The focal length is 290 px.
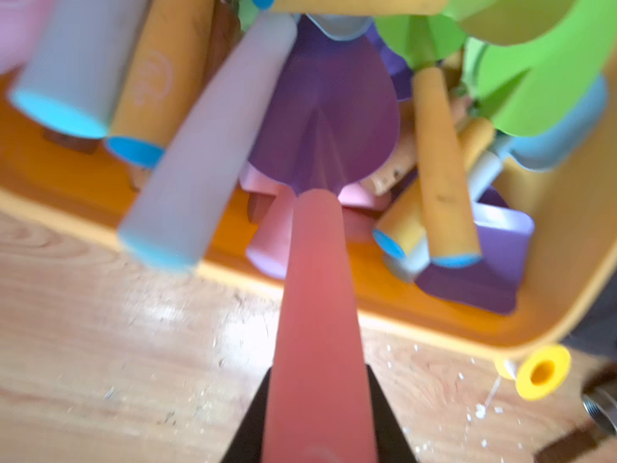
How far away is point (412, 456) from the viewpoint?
0.207ft

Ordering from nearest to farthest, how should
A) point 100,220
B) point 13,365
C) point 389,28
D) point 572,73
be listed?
point 100,220
point 389,28
point 572,73
point 13,365

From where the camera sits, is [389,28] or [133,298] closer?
[389,28]

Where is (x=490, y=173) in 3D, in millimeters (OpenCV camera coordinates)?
(125, -37, 191)

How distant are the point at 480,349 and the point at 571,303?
0.07 meters

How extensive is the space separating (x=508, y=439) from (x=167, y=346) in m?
0.37

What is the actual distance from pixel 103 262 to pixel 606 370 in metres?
0.50

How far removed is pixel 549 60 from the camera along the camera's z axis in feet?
0.59

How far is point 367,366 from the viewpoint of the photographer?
9.4 centimetres

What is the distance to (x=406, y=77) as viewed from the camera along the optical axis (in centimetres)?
17.2

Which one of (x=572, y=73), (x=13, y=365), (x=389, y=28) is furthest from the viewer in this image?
(x=13, y=365)

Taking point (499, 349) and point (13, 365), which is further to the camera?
point (13, 365)

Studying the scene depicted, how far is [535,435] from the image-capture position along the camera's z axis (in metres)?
0.33

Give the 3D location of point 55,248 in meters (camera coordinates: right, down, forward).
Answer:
(-0.168, 0.010, 0.197)

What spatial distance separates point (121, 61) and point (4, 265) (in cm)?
18.3

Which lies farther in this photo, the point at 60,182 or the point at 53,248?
the point at 53,248

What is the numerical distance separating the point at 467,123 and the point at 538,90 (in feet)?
0.19

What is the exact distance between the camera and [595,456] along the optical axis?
1.173 feet

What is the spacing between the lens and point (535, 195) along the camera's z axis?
0.698 feet

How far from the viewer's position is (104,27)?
0.10 m

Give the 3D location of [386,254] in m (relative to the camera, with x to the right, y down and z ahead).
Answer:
(0.052, 0.014, 0.190)

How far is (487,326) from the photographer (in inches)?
7.65

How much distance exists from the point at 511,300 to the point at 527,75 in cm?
14.7
